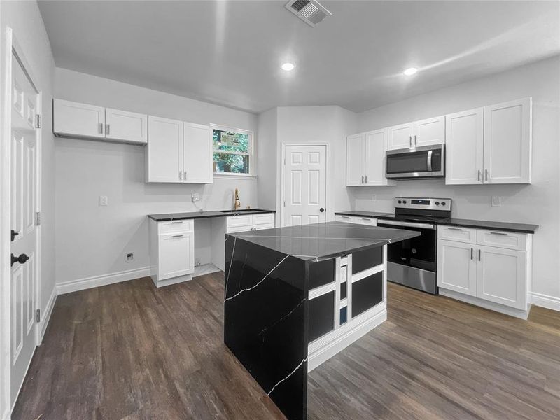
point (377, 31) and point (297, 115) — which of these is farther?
point (297, 115)

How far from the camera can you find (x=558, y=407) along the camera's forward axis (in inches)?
60.8

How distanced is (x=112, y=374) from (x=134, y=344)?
36cm

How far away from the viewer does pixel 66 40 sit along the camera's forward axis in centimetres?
260

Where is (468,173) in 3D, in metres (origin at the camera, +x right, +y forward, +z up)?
(2.34, 3.22, 0.45)

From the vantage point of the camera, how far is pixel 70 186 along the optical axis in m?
3.25

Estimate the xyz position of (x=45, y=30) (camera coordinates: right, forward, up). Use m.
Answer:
(-2.19, 2.42, 1.68)

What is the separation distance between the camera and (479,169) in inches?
123

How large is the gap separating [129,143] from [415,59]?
3741mm

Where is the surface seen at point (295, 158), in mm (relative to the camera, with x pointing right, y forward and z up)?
(263, 4520, 897)

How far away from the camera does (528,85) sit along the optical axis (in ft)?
9.85

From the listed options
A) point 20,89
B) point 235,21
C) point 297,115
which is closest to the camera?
point 20,89

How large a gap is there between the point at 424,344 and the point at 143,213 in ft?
12.3

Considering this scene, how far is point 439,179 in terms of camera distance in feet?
12.1

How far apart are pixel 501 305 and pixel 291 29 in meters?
3.55

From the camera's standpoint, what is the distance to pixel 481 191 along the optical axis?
131 inches

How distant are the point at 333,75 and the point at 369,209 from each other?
236cm

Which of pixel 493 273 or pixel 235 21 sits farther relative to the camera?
pixel 493 273

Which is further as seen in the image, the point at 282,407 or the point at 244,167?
the point at 244,167

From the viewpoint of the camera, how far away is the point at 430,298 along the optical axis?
10.3 ft

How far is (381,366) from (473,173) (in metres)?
2.61

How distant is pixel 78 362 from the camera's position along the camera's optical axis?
1.92m

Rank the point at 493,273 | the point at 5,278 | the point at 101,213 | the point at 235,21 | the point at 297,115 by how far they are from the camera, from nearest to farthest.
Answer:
the point at 5,278 < the point at 235,21 < the point at 493,273 < the point at 101,213 < the point at 297,115
